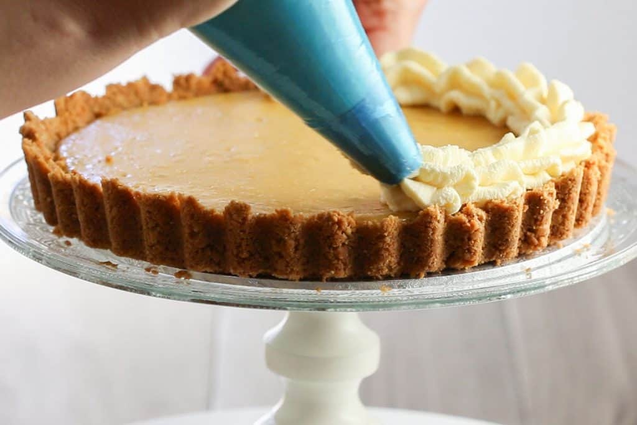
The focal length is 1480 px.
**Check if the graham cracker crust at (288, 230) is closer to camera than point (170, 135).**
yes

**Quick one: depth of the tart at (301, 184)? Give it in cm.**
63.1 centimeters

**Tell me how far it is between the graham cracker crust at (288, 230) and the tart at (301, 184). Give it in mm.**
50 millimeters

